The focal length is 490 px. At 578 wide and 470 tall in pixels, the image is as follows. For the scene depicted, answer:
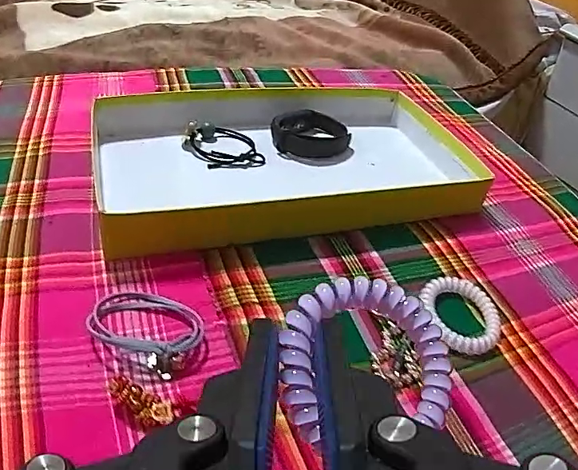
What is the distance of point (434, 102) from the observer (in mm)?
526

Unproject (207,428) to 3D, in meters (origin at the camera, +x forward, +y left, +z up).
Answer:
(0.076, 0.013, -0.032)

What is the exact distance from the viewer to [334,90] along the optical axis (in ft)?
1.397

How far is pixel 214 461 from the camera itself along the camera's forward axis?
0.073 metres

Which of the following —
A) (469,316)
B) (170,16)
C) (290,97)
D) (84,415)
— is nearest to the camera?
(84,415)

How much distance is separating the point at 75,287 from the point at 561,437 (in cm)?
27.3

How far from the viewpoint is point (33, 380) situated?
20.1 cm

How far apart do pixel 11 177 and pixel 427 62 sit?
28.40 inches

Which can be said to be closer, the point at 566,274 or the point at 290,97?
the point at 566,274

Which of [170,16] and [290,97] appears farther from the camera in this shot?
[170,16]

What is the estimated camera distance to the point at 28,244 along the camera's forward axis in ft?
0.876

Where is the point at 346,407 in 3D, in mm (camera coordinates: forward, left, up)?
(85, -10, -31)

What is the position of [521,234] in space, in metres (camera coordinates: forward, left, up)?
(0.351, -0.180, -0.002)

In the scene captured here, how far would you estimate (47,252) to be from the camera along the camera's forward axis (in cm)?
26.4

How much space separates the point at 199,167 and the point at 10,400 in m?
0.215

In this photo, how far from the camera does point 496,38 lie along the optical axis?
87.0 centimetres

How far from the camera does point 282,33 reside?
794 millimetres

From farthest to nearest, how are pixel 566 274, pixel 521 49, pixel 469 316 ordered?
pixel 521 49
pixel 566 274
pixel 469 316

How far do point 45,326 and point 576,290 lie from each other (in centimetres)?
34.2

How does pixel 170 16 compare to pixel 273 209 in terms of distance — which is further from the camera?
pixel 170 16

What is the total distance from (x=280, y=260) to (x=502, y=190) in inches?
8.87

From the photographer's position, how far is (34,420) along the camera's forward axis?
186 millimetres

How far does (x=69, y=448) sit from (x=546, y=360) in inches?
10.11
